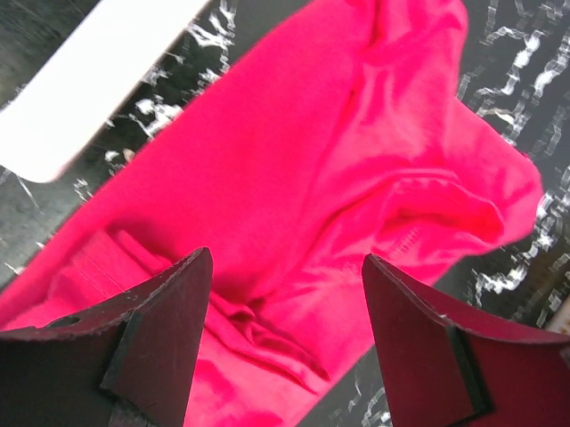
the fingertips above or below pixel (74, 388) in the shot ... above
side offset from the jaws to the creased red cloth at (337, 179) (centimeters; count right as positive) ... 3.2
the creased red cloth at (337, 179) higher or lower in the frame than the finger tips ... higher
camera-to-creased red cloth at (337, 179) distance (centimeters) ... 21.4
